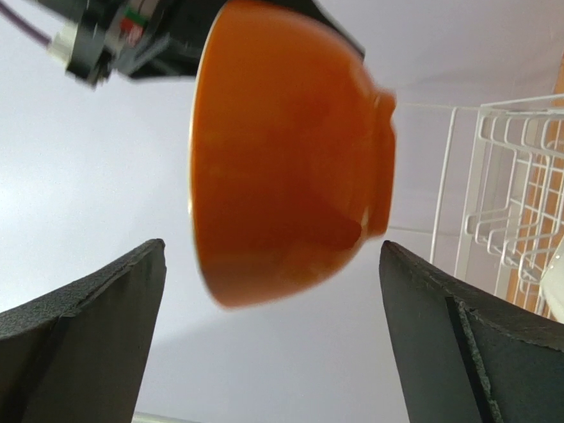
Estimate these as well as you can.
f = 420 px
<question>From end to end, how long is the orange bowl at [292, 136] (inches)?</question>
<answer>Somewhere around 3.7 inches.</answer>
